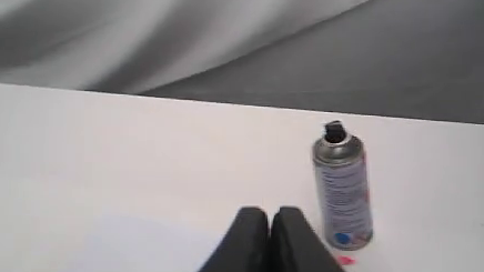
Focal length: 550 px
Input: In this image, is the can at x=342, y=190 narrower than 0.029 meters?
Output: Nope
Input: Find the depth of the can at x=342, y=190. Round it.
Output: 60 centimeters
